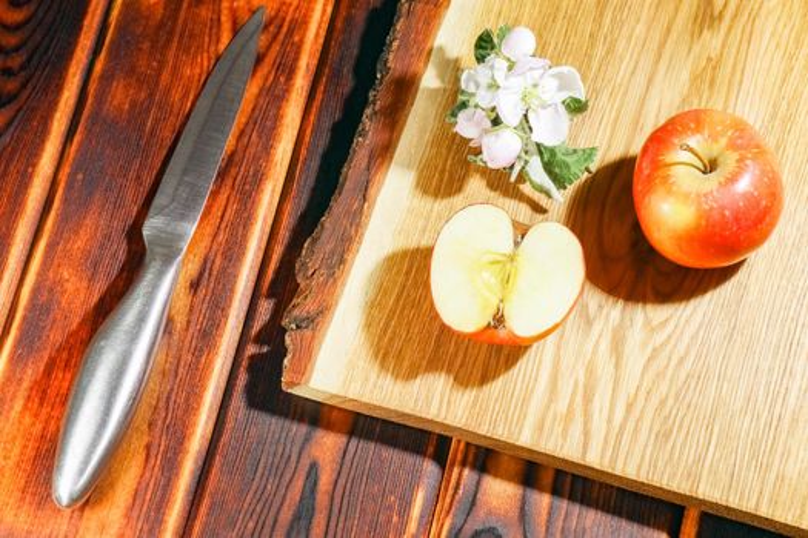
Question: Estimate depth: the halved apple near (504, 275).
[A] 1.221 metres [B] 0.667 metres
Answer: B

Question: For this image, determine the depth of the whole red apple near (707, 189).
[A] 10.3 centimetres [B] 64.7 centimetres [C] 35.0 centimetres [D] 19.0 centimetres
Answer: B

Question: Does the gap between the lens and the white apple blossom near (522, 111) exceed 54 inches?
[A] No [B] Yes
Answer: A

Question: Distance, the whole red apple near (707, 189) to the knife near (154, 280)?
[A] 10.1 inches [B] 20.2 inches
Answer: A

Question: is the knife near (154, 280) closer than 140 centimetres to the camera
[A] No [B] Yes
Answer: B

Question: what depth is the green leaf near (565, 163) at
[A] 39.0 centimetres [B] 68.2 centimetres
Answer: B

